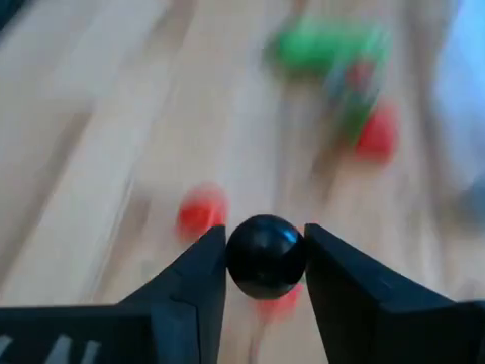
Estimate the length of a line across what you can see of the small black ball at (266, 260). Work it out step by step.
Actual size ≈ 2.5 cm
Edge pixels: (266, 214), (266, 298)
Size in pixels = 298 − 214 = 84 px
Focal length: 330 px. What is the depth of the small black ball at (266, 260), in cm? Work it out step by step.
Depth = focal length × actual size / size in pixels = 330 × 2.5 / 84 = 9.8 cm
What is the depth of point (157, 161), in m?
0.202
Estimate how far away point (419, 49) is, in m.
0.280
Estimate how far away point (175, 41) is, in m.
0.263
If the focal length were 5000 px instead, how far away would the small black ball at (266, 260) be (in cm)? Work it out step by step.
Depth = focal length × actual size / size in pixels = 5000 × 2.5 / 84 = 148.8 cm
